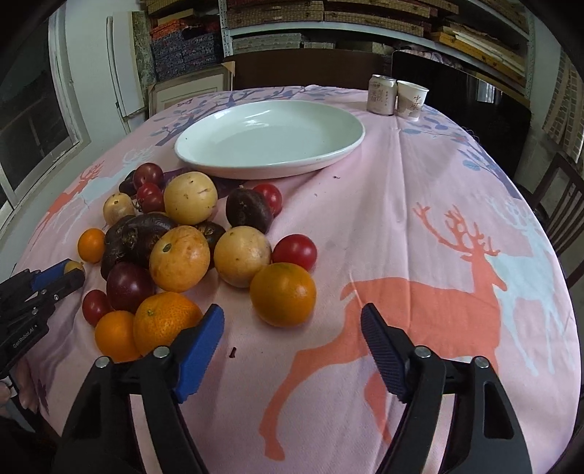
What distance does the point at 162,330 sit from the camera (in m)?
0.096

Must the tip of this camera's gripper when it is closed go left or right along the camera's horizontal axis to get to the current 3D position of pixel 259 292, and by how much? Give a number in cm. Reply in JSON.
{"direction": "left", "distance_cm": 2.0}

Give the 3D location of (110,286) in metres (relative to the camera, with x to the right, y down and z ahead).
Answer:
(-0.129, 0.026, 0.118)

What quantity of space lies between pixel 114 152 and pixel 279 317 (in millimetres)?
524

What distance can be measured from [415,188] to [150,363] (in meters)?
0.265

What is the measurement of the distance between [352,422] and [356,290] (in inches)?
3.34

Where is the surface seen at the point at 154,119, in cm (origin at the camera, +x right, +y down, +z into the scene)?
(-40.5, -37.9, 48.2)

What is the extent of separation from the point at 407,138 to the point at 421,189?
0.524 feet

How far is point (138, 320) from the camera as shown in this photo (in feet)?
0.324

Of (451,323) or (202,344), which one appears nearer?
(202,344)

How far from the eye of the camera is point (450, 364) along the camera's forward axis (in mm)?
63

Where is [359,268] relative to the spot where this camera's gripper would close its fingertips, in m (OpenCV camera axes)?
(0.046, -0.023, 0.026)

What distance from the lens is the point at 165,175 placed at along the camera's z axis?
26.2 centimetres

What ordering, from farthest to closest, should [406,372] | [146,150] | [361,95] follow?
[361,95], [146,150], [406,372]

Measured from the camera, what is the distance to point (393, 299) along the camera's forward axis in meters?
0.137

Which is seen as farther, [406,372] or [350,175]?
[350,175]

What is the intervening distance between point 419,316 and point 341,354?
59mm

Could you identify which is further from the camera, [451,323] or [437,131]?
[437,131]

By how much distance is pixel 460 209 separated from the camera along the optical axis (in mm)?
194

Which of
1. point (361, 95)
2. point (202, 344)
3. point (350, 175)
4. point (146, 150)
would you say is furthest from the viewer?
point (361, 95)

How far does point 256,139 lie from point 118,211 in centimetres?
21.1

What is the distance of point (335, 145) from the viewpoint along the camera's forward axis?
265mm

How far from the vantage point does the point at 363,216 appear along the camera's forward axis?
190 mm

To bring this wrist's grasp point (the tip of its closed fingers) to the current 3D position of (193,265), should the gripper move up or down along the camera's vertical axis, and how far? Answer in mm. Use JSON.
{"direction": "up", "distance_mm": 27}

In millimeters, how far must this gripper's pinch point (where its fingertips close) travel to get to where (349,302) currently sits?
36

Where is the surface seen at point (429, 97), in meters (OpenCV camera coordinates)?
(0.691, -0.773, 0.794)

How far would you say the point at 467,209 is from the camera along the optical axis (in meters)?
0.194
